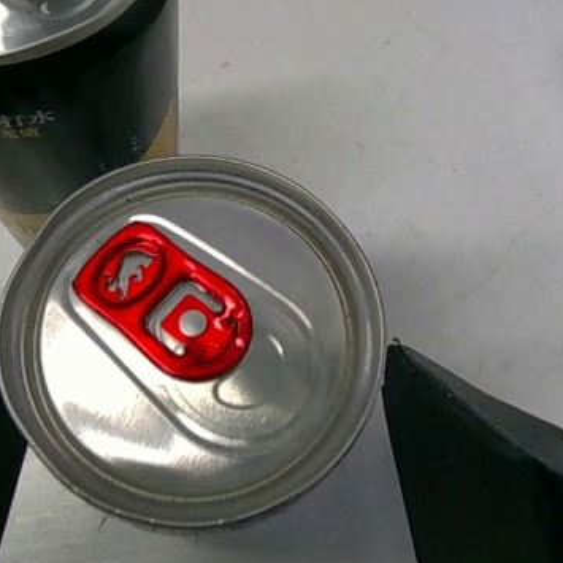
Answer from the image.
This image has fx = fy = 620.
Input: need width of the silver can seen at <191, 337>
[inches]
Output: 2.5 inches
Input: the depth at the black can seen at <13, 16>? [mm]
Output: 89 millimeters
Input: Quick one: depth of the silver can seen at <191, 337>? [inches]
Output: 4.0 inches
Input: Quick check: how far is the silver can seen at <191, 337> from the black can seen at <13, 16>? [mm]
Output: 55 millimeters
